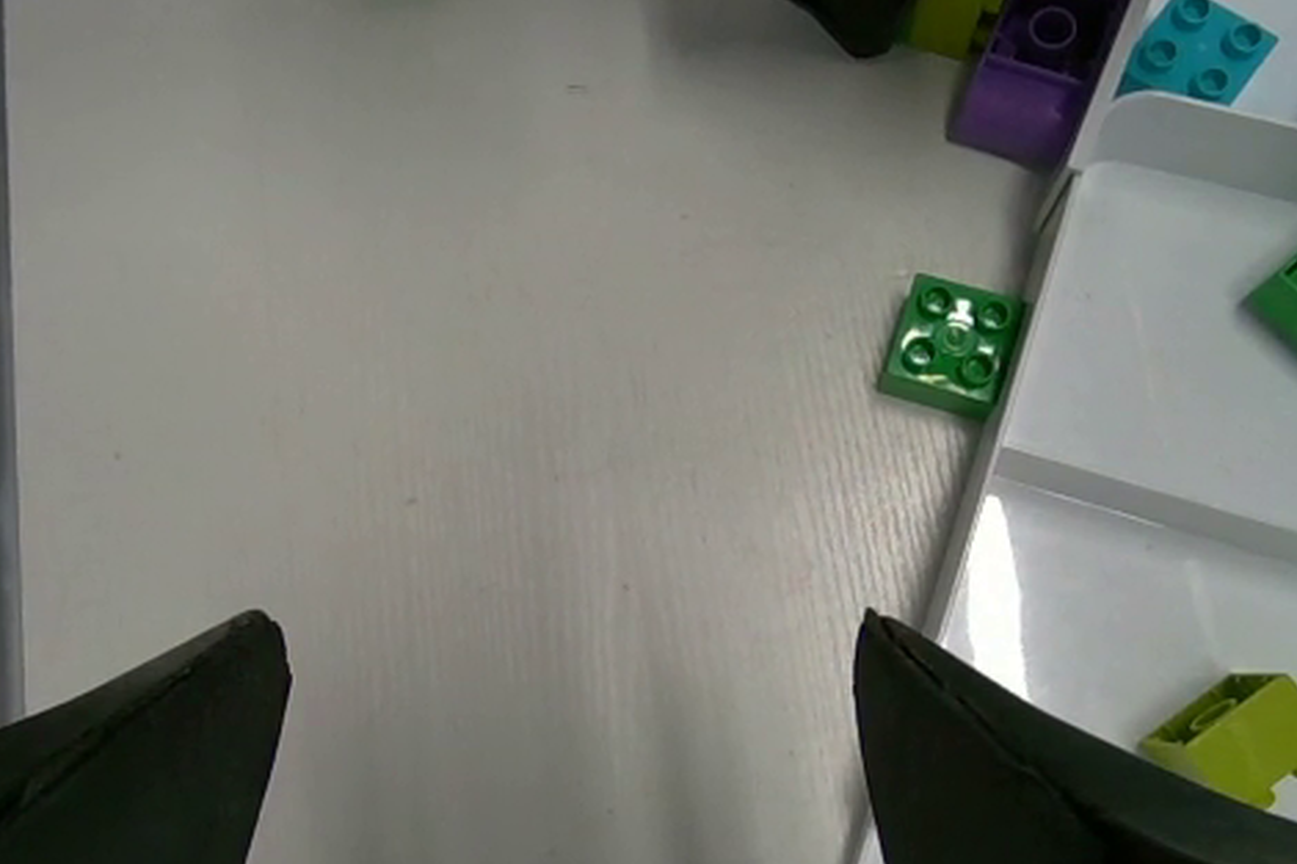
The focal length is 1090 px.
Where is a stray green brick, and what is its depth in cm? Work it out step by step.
Pixel: (953, 343)
Endpoints: (931, 408), (968, 286)
Size in pixels = sqrt((968 - 931)^2 + (408 - 286)^2) = 127 px
Real size: about 3.5 cm
Depth = focal length * real size / size in pixels = 1090 * 3.5 / 127 = 30.0 cm
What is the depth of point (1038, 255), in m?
0.312
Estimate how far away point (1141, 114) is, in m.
0.293
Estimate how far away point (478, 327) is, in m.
0.343
